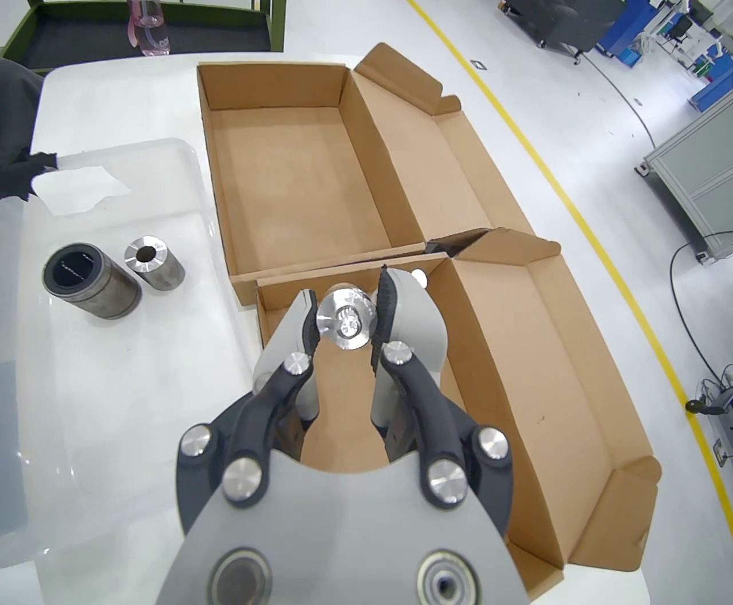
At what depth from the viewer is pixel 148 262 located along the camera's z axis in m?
0.258

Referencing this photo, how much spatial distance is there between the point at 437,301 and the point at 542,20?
3799mm

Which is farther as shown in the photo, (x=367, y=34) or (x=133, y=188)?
(x=367, y=34)

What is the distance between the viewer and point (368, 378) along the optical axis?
0.313 meters

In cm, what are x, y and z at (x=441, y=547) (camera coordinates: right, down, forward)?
(1.5, 4.8, 4.8)

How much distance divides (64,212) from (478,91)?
7.477 ft

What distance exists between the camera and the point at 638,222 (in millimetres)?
1773

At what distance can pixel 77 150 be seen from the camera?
334mm

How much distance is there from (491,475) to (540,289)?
1.469 feet

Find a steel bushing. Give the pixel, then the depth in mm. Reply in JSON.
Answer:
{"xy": [155, 263], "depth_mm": 259}

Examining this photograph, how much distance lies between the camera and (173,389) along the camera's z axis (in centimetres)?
26.9

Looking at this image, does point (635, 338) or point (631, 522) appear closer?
point (631, 522)

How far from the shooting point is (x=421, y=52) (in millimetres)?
1799

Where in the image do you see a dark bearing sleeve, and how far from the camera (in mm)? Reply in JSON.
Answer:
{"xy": [91, 281], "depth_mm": 221}

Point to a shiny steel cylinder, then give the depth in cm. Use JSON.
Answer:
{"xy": [343, 328], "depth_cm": 11.5}

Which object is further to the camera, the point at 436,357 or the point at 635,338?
the point at 635,338

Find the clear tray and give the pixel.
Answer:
[115, 373]

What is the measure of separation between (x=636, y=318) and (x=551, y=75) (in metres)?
2.348

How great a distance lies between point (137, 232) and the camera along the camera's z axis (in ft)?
1.027

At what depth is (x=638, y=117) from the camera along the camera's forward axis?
2.661 metres

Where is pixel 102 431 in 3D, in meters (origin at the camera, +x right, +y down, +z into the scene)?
(-0.242, 0.132, 0.242)
